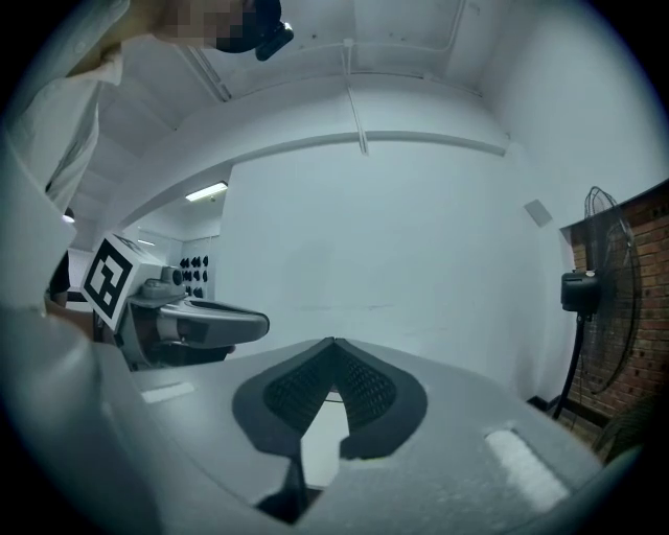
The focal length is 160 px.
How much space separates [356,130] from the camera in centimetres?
80.5

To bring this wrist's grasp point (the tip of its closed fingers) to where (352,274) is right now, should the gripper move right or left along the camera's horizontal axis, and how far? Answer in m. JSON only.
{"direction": "right", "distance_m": 0.089}

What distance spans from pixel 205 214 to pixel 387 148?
3.56 m

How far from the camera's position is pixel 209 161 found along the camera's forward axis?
928mm

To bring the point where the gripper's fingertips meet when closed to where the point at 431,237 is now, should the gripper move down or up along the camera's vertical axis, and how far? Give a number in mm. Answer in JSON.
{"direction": "up", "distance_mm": 197}

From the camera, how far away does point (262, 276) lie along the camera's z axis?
812 mm

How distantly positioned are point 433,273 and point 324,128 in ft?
3.58

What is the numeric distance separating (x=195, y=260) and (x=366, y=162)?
3.93 m

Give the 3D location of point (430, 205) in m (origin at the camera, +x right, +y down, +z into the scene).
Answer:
(0.514, -0.328, 0.758)

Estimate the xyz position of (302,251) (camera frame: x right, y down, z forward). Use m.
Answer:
(-0.171, -0.073, 0.803)

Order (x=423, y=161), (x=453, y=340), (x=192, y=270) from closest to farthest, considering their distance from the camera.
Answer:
(x=453, y=340) < (x=423, y=161) < (x=192, y=270)

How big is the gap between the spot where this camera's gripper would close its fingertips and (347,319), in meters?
0.67

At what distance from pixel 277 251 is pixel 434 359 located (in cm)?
100.2

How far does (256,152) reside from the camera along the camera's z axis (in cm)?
88.0

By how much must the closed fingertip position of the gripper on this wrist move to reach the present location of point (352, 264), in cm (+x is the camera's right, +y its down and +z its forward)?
(9.0, -5.6, 66.1)

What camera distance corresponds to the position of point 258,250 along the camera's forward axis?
83.2 cm

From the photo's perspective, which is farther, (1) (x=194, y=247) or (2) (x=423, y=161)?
(1) (x=194, y=247)

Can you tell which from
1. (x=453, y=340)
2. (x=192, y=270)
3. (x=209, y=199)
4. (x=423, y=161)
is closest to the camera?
(x=453, y=340)

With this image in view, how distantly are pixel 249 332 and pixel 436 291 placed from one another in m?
0.82

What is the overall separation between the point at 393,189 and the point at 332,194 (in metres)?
0.33

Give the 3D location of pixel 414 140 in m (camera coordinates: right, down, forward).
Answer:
(0.513, -0.817, 0.811)

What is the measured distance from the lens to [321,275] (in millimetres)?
778

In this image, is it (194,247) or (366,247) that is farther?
(194,247)

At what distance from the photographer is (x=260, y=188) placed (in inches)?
34.62

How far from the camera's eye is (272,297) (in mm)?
794

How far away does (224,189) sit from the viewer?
7.450ft
